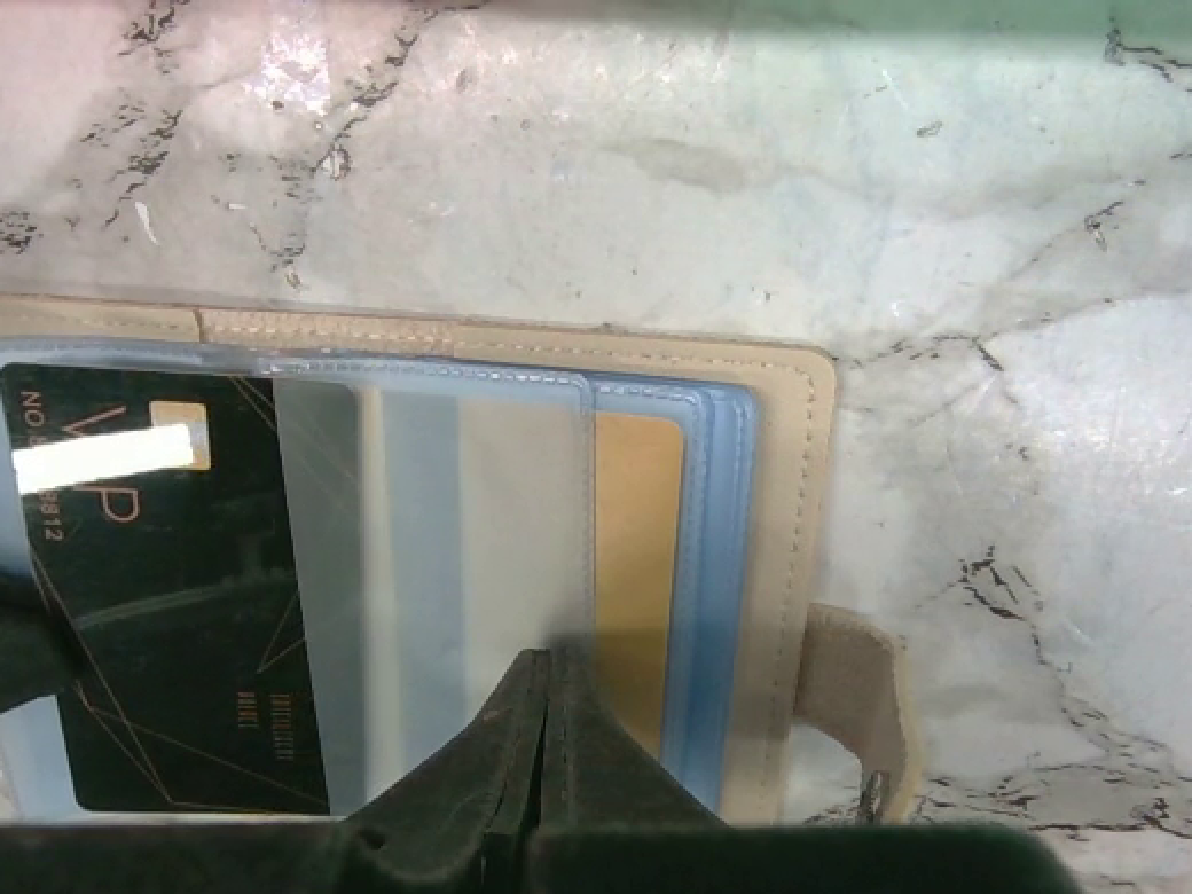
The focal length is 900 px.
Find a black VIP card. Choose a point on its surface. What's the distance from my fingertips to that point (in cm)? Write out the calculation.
Where the fingertips would meet: pixel (556, 674), depth ≈ 14.9 cm
Black VIP card: pixel (166, 562), depth ≈ 15.0 cm
Forward = object depth - fingertip depth = 15.0 - 14.9 = 0.1 cm
Right of the fingertips ≈ -6.5 cm
Down from the fingertips ≈ -1.8 cm
Total distance = sqrt(forward^2 + right^2 + down^2) = sqrt(0.1^2 + (-6.5)^2 + (-1.8)^2) = 6.7 cm
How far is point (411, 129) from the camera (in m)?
0.131
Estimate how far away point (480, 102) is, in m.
0.128
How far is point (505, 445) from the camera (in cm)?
13.7
